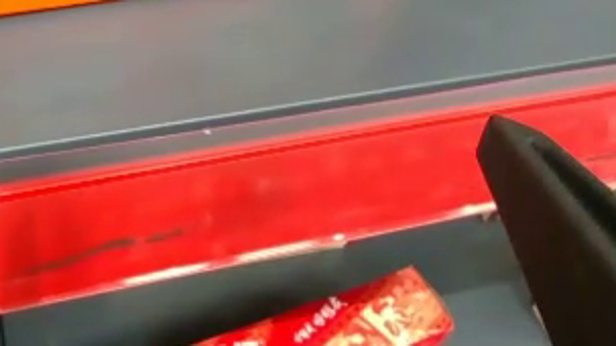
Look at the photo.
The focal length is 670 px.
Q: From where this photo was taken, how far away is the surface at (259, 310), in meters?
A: approx. 0.610 m
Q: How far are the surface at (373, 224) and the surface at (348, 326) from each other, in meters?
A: approx. 0.285 m
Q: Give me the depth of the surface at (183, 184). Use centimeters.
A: approx. 20.0 cm
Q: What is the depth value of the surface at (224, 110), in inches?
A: approx. 8.2 in
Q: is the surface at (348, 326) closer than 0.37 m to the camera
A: no
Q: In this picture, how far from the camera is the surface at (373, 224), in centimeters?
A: approx. 24.1 cm
